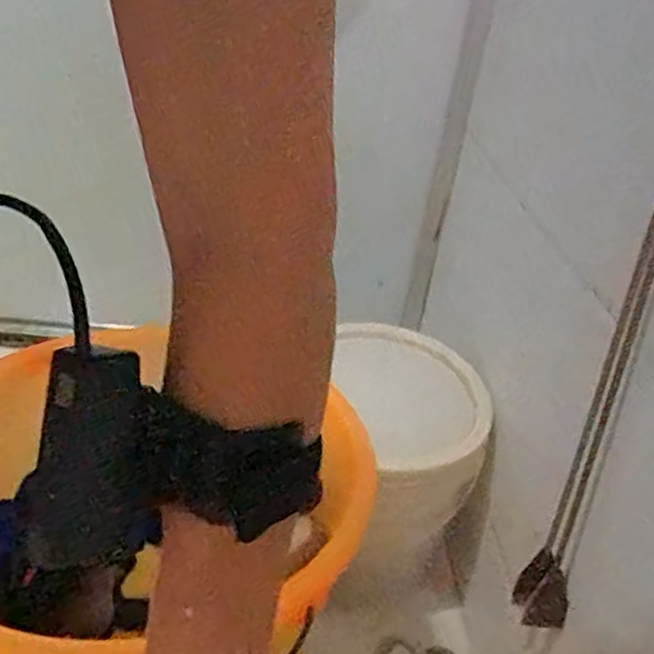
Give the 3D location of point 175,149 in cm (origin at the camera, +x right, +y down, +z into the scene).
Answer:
(-5.1, -6.1, 23.7)

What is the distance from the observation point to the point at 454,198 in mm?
977

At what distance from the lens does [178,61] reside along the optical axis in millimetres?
223

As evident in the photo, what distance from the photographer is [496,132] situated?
850mm

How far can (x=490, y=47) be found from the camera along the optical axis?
839 mm

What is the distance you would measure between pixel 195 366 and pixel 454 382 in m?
0.555

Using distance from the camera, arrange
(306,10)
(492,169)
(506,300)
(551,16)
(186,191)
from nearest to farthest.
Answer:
1. (306,10)
2. (186,191)
3. (551,16)
4. (506,300)
5. (492,169)

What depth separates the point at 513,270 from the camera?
2.516 feet

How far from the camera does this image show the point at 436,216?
102.1cm

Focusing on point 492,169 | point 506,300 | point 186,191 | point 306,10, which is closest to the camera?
point 306,10

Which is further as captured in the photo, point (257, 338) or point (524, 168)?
point (524, 168)

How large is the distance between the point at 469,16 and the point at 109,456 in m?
0.807

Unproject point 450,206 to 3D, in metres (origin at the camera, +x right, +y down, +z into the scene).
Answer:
(0.180, -0.177, 0.990)

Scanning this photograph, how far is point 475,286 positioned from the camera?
2.880 feet

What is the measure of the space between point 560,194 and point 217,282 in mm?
499

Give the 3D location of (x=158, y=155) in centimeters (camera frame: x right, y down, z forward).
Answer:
(-5.8, -5.9, 24.0)

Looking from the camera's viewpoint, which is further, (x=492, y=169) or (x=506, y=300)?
(x=492, y=169)

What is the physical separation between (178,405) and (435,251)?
0.810 m

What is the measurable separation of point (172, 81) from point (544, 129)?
23.07 inches

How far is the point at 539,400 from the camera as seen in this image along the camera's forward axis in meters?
0.697

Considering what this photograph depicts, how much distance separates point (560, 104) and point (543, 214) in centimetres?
11.2

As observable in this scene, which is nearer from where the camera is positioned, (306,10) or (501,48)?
(306,10)

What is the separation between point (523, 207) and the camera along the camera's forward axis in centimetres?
75.1
